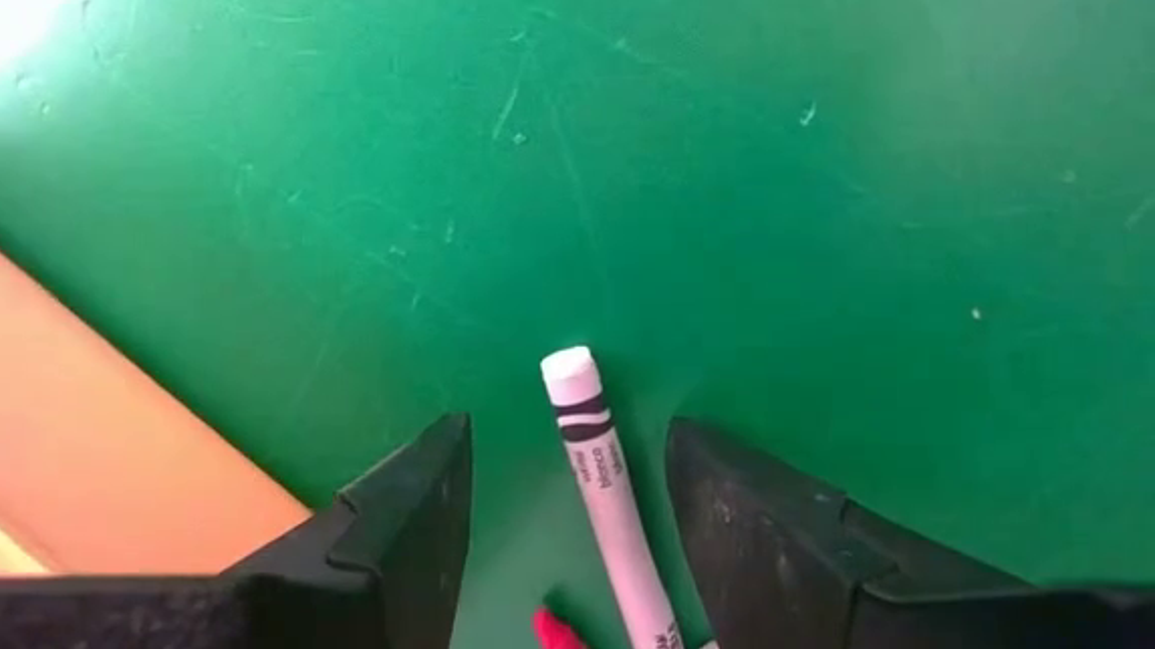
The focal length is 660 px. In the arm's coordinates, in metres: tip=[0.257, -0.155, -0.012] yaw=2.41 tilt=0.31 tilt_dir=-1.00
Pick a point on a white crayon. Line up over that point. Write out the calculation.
White crayon: pixel (609, 514)
Going straight down, the gripper lands at: (576, 442)
Error right in the picture: about 0.007 m
Error up in the picture: about -0.010 m
Picture right, in the arm's axes = (cos(yaw), sin(yaw)) = (cos(2.41), sin(2.41)) = (-0.744, 0.668)
Picture up, in the arm's axes = (-sin(yaw), cos(yaw)) = (-0.668, -0.744)
Move = error right * picture right + error up * picture up = 0.007 * (-0.744, 0.668) + (-0.010) * (-0.668, -0.744) = (0.001, 0.012) m
Target = tip + move = (0.257, -0.155) + (0.001, 0.012) = (0.258, -0.143) m
Length of the move = sqrt(0.001^2 + 0.012^2) = 0.012 m
Lined up before the move (within 0.02 m)? 0.012 < 0.02, so yes
